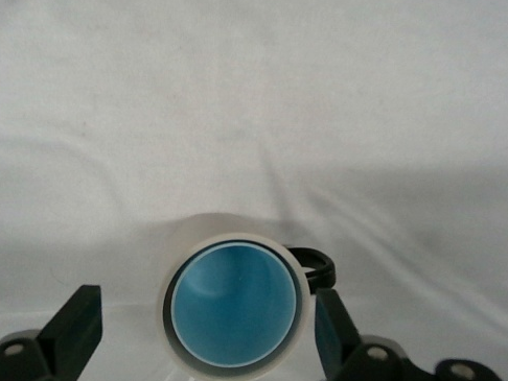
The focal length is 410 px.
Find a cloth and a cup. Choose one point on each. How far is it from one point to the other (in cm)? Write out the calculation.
Cloth: at (337, 74), depth ≈ 35.3 cm
Cup: at (234, 296), depth ≈ 30.5 cm
Gap in the image plane ≈ 19.9 cm
Depth gap = 35.3 − 30.5 = 4.8 cm
Straight-line distance = √(gap in the image plane² + depth gap²) = √(19.9² + 4.8²) = 20.5 cm
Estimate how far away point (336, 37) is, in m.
0.351
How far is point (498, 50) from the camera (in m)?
0.379
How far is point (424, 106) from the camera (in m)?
0.370
